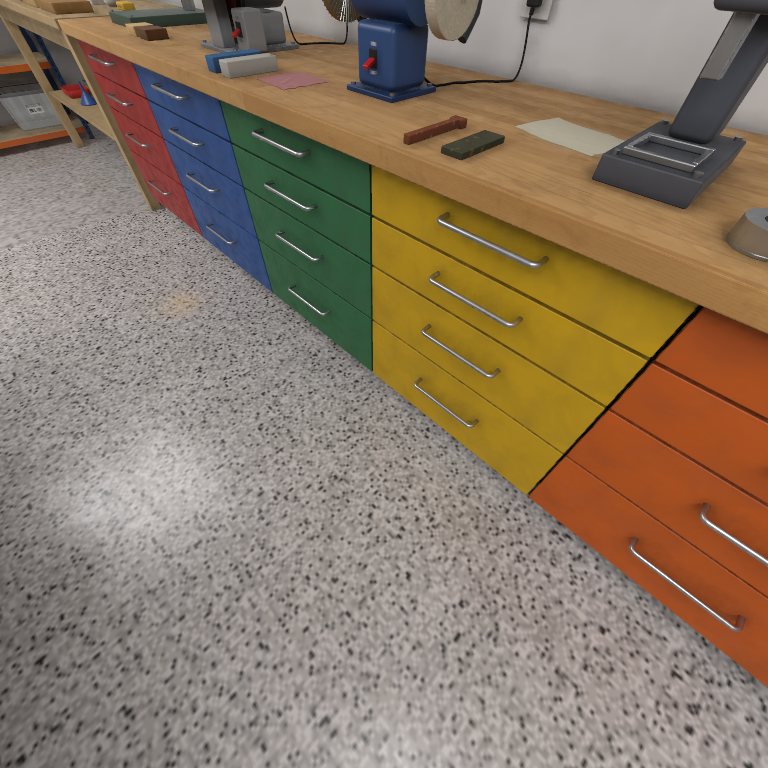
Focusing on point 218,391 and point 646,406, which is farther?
point 218,391

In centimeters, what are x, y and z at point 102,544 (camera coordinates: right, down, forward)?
(-85.0, 48.4, 105.4)

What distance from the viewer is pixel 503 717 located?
834 millimetres

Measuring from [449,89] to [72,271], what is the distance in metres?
2.113

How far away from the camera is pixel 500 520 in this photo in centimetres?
112.2

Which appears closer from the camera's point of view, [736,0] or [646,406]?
[736,0]

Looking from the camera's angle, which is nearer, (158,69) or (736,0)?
(736,0)

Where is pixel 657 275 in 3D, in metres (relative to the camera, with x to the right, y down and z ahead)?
(0.373, -0.148, 0.476)

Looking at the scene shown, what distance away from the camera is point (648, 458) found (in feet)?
2.253

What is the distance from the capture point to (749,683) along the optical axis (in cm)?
88.3

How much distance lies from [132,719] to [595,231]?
1383mm

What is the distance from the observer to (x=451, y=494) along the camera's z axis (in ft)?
3.844

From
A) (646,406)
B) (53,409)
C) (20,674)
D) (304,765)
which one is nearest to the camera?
(646,406)

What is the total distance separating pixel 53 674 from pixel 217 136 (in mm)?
1637

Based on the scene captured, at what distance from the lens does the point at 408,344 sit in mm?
1078

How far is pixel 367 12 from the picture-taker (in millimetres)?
825

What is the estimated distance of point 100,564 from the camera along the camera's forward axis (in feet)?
3.347

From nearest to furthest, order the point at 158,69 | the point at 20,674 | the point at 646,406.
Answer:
1. the point at 646,406
2. the point at 20,674
3. the point at 158,69

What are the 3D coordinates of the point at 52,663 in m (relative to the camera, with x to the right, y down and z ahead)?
(-0.835, 0.704, 0.879)

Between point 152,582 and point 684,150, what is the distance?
155.5cm

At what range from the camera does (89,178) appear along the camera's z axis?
2.638m

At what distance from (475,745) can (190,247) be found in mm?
2485

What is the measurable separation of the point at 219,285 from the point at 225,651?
1.611 m
